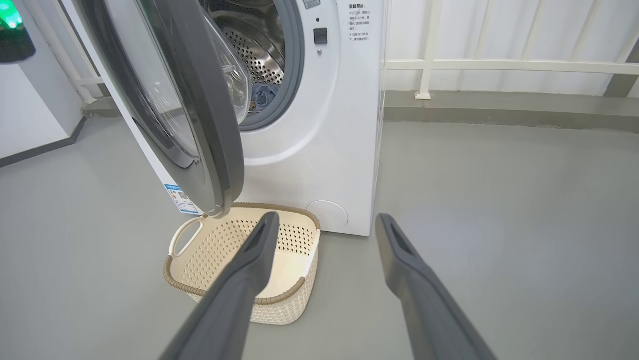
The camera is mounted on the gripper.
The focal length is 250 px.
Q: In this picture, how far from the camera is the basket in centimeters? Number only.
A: 55.6
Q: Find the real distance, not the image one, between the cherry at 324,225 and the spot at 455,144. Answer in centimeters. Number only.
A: not in frame
